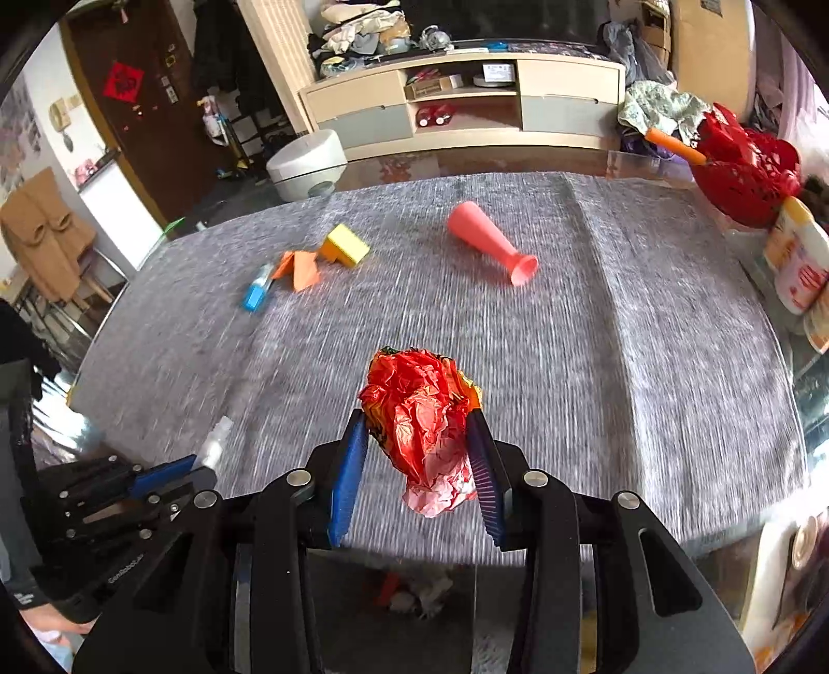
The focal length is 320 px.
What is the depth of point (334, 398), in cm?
22.4
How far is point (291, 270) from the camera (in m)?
0.297
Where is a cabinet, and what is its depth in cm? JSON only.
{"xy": [467, 109], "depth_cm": 133.1}
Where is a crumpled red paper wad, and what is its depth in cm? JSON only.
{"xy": [420, 410], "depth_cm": 10.6}
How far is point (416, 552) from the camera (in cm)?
15.3
